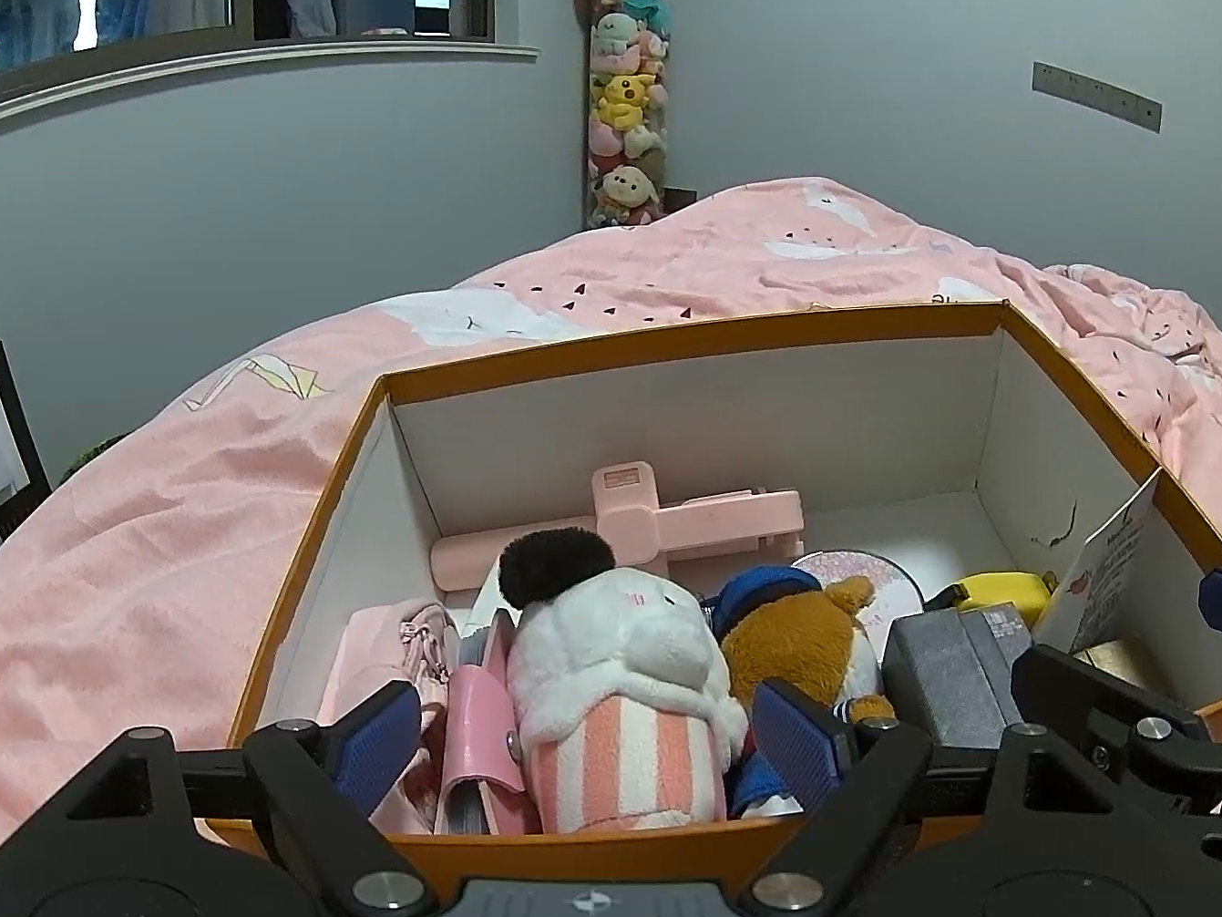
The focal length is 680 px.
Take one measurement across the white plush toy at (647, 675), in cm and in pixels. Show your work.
True size ≈ 7.0 cm
Edges: (509, 686), (727, 669)
Apparent size = √((727 − 509)² + (686 − 669)²) = 219 px
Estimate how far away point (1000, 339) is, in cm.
27.2
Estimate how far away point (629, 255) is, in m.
0.786
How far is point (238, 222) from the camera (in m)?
1.168
